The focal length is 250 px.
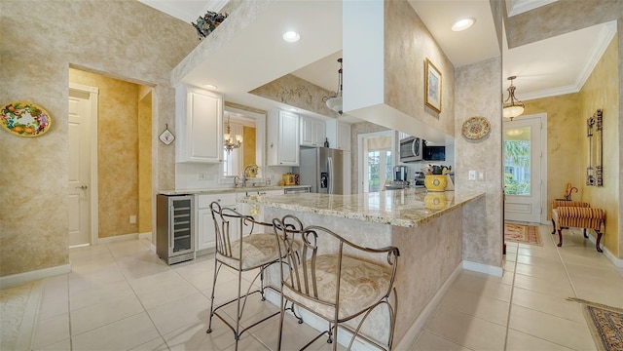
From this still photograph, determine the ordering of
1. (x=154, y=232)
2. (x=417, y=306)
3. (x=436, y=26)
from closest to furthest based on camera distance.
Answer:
(x=417, y=306) < (x=436, y=26) < (x=154, y=232)

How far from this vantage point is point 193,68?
9.76ft

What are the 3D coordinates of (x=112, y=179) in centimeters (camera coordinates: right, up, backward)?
(-324, -7, -400)

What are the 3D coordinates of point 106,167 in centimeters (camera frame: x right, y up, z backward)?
(-329, 13, -395)

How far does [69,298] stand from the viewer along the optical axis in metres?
2.16

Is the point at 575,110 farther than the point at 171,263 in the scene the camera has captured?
Yes

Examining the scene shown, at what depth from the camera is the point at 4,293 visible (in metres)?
2.24

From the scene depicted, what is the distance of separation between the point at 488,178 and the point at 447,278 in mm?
1199

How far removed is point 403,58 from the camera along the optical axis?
1738mm

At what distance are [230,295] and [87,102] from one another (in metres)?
3.80

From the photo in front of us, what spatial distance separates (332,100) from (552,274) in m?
3.11

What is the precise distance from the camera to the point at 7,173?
8.09ft

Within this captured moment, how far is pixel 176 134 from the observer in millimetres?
3506

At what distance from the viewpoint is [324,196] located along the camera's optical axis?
1.96 meters

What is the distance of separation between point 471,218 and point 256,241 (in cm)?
250

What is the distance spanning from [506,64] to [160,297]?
545cm

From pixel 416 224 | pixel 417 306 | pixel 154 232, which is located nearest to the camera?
pixel 416 224

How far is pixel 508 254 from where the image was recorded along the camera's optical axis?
333 centimetres

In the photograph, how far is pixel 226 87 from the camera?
3.47 m

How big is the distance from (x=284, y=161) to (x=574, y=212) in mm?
4469

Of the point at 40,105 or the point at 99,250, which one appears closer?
the point at 40,105

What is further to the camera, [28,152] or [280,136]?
[280,136]

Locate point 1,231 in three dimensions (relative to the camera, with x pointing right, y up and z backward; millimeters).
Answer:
(-3081, -556, -2445)
